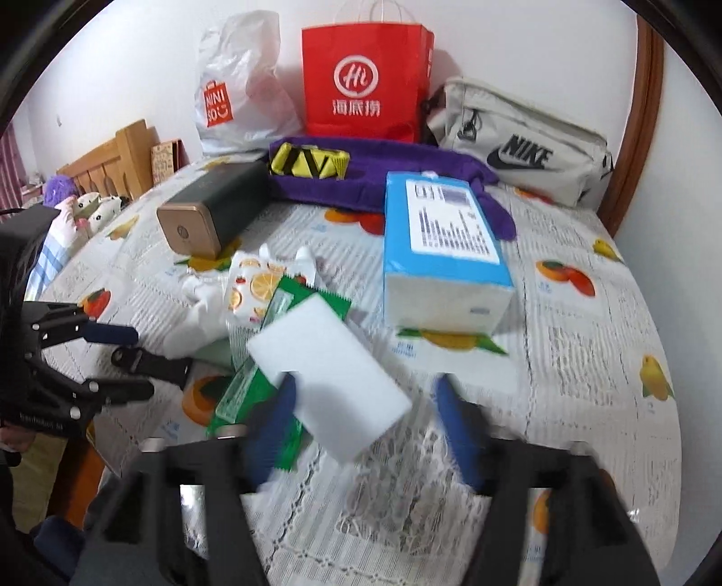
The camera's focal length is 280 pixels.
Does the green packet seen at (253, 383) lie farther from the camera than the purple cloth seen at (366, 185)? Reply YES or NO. NO.
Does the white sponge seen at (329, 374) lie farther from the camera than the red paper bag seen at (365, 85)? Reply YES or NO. NO.
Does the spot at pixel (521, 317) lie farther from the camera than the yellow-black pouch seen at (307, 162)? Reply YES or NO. NO.
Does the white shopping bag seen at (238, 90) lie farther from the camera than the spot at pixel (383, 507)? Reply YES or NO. YES.
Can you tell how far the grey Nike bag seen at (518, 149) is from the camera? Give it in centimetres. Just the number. 36.6
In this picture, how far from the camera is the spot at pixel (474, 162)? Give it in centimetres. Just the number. 39.0
